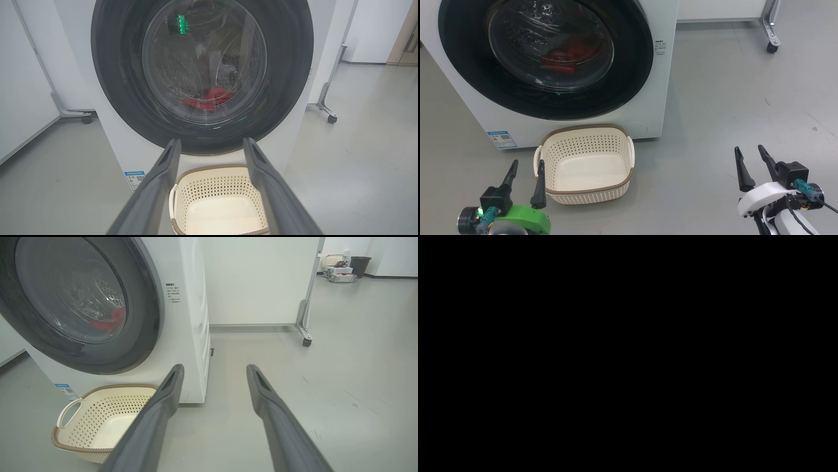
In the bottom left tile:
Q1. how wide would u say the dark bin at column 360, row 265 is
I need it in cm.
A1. 20.8cm.

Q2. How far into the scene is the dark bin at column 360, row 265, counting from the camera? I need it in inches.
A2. 76.5in.

